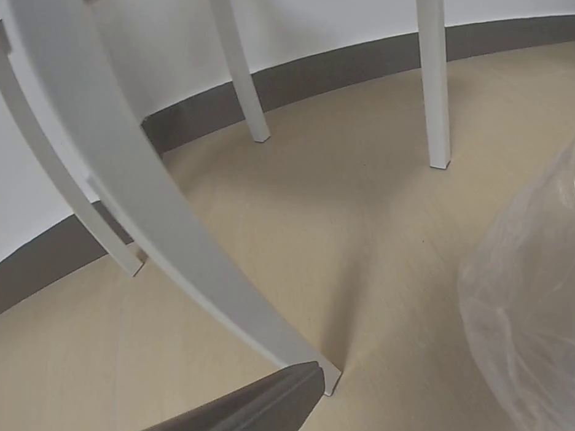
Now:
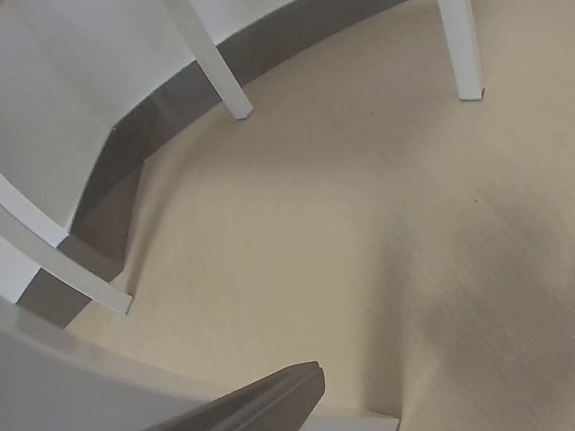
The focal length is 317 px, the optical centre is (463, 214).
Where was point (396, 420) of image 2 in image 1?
[339, 372]
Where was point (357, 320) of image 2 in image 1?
[326, 306]
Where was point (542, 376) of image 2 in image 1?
[441, 359]
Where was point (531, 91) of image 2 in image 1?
[484, 168]
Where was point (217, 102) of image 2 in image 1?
[239, 121]
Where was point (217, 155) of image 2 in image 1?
[233, 166]
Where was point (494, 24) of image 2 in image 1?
[473, 107]
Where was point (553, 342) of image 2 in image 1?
[452, 339]
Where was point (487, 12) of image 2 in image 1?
[471, 95]
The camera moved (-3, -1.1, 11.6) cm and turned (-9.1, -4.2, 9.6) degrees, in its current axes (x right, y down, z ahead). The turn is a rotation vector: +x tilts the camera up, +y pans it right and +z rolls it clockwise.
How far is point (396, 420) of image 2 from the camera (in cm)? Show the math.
Match in image 1: (339, 372)
Lens distortion: too large to triangulate
Depth by eye ≈ 17.3 cm
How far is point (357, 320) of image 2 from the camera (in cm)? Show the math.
Match in image 1: (326, 306)
Lens distortion: too large to triangulate
Depth by eye ≈ 22.2 cm
